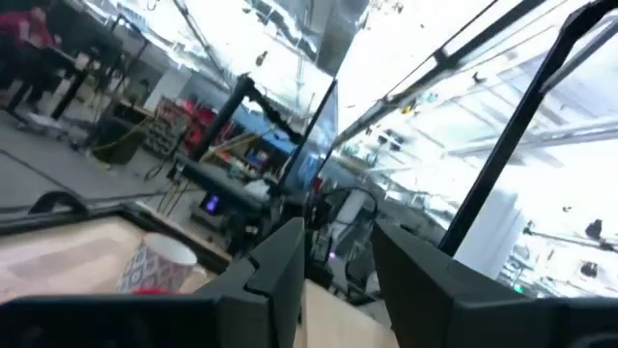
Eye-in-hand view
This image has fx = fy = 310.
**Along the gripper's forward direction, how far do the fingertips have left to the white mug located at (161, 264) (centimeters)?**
25.2

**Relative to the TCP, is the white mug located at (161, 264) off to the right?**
No.

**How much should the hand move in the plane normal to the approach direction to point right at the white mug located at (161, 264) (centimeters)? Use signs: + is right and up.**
(-21.0, -19.5)

